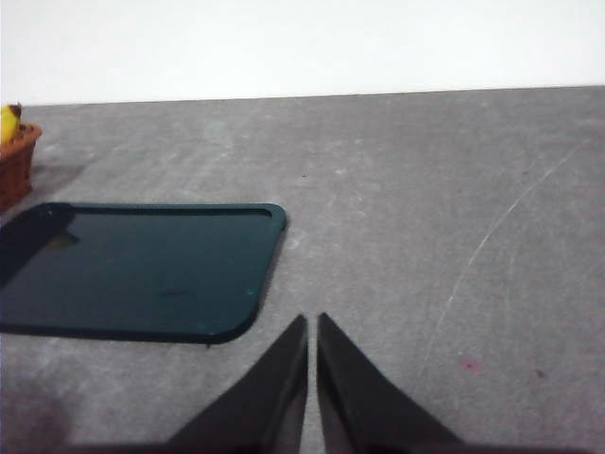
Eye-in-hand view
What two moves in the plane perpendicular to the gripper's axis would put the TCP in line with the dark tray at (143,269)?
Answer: left: 13.4 centimeters, down: 8.4 centimeters
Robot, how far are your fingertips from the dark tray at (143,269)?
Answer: 25.6 centimeters
